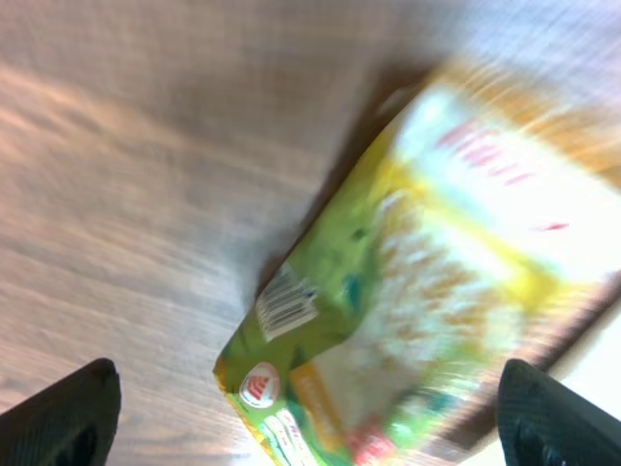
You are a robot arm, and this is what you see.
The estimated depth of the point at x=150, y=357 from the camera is 19.8 cm.
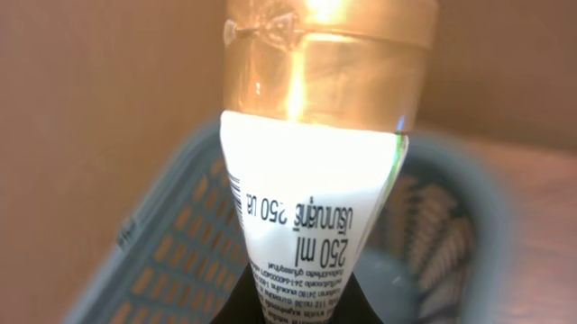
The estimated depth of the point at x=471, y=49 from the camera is 41.7 cm.
